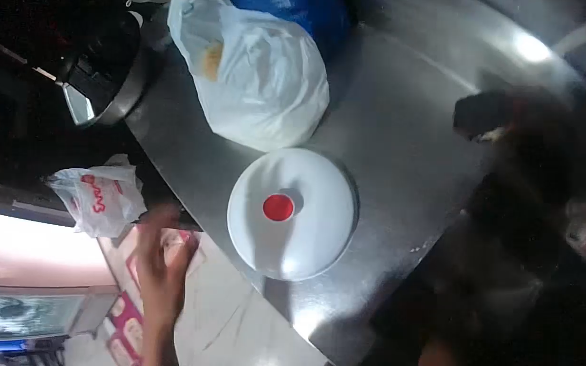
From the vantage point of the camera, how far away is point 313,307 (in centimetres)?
53.9

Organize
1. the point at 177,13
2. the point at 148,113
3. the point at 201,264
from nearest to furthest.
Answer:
1. the point at 177,13
2. the point at 148,113
3. the point at 201,264

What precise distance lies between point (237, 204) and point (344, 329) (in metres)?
0.336

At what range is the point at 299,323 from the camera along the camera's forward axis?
0.545 meters

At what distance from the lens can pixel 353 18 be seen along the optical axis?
567 mm

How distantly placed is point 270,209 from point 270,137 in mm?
152

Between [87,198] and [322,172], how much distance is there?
2.433 ft

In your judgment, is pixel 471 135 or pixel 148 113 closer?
pixel 471 135

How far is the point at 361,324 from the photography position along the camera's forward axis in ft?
1.654

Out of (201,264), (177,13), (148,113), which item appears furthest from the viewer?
(201,264)

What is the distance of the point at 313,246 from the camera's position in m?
0.545

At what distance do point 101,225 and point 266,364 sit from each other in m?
1.079

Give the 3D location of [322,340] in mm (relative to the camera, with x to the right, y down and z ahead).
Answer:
(55, 312, 519)

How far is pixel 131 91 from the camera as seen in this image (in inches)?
34.60

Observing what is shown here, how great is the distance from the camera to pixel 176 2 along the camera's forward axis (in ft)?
1.505

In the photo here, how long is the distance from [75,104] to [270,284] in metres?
0.767

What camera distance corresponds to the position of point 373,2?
1.701 feet

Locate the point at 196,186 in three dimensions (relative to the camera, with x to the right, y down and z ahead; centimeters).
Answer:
(-24.4, 0.8, 71.1)

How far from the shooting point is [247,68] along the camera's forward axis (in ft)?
1.349

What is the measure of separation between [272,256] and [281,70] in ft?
1.140

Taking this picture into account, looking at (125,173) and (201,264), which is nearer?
(125,173)

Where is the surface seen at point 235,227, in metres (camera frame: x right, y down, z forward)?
(-0.122, 0.094, 0.603)
